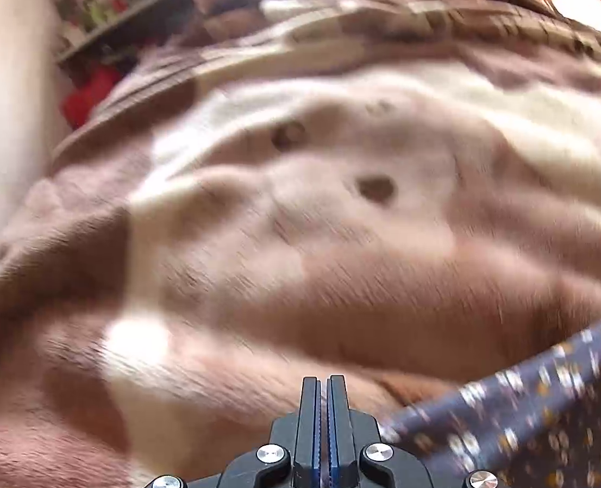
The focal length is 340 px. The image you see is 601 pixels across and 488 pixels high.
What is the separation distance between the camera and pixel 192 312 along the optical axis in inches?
7.99

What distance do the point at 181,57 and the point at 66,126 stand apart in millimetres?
919

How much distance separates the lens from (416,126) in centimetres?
29.2

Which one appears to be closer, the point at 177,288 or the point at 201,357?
the point at 201,357

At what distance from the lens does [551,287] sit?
0.551 ft

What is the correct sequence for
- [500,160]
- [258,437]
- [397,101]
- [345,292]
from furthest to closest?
1. [397,101]
2. [500,160]
3. [345,292]
4. [258,437]

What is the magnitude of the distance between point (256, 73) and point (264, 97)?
9.9 centimetres

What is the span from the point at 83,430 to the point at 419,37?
26.41 inches

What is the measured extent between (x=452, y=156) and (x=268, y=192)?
16.0 cm

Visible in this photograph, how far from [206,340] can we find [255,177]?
0.157 metres

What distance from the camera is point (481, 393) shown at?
0.116 metres

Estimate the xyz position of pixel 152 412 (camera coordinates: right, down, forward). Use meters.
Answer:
(-0.083, 0.088, 0.153)

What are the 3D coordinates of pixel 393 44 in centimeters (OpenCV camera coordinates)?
(14.7, -34.3, 47.5)

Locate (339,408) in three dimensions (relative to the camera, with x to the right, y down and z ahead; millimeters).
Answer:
(12, 52, 96)

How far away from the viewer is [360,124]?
1.023ft

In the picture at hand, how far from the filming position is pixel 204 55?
562mm

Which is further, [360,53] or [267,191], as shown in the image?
[360,53]

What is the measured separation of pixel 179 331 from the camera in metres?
0.190

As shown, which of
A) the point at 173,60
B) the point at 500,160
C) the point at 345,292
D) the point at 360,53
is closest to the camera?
the point at 345,292

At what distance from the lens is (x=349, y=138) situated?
30.7 cm

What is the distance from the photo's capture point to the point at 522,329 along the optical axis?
158 millimetres

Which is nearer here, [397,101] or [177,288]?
[177,288]

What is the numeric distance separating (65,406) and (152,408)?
0.244 ft
